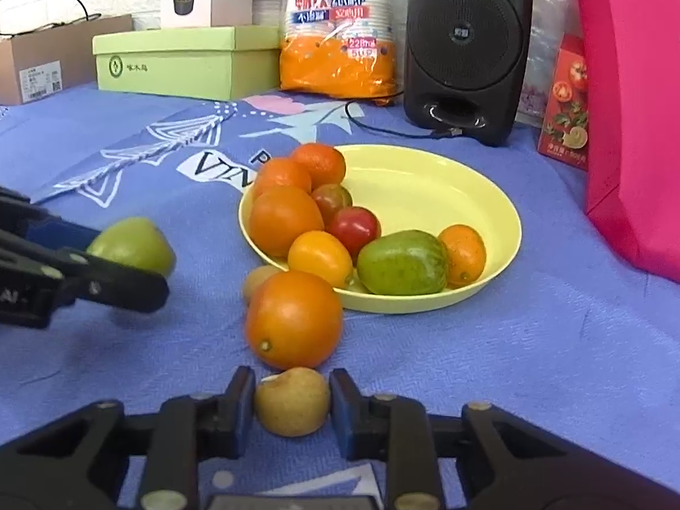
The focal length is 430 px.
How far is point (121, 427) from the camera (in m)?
0.082
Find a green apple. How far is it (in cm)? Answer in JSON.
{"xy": [134, 242], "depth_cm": 18.0}
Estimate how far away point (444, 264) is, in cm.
20.0
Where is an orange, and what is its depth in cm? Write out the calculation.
Position in the image: (296, 313)
Edge pixels: (246, 320), (342, 320)
Size in pixels = 342 − 246 = 96 px
True size ≈ 4.0 cm
Distance from the camera = focal length × true size / size in pixels = 430 × 4.0 / 96 = 17.9 cm
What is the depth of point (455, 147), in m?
0.374
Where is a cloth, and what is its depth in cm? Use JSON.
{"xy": [628, 362], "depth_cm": 17.8}
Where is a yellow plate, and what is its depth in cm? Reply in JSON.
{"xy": [408, 187], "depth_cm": 31.7}
